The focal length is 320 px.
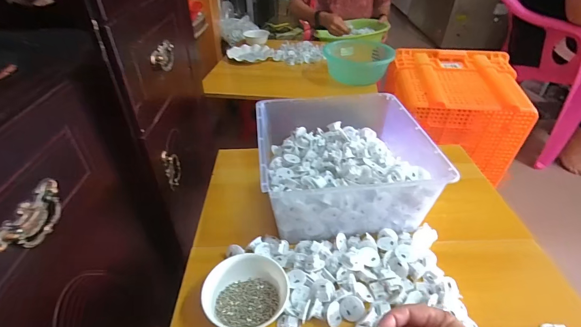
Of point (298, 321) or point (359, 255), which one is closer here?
point (298, 321)

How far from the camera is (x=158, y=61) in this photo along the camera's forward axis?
21.32 inches

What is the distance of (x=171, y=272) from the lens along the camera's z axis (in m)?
0.659

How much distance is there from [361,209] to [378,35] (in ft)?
3.624

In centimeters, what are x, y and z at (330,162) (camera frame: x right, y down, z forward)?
(7.4, -0.2, 59.2)

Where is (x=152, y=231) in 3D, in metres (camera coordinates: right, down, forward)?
(-0.266, 0.131, 0.615)

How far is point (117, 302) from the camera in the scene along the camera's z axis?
1.747ft

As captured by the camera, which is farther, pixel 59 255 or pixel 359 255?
pixel 359 255

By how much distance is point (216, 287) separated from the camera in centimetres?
47.5

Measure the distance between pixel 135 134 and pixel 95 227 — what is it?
15.5 cm

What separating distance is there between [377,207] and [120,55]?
442 millimetres

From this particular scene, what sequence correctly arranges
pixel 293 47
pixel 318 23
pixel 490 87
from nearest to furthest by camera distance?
1. pixel 490 87
2. pixel 293 47
3. pixel 318 23

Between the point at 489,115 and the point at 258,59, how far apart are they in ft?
2.505

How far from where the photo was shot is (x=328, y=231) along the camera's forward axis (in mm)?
541

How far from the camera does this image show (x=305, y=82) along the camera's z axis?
1.111 meters

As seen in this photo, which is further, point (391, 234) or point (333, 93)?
point (333, 93)

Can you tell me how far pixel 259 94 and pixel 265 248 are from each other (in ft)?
2.215

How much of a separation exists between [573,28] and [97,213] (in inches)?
61.16

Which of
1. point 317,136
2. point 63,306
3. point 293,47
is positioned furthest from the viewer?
point 293,47

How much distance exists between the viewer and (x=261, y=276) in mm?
489

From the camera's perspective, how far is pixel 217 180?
1120mm

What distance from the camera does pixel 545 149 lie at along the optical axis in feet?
4.574

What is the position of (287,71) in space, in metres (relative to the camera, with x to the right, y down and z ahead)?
(-0.011, -0.330, 1.138)
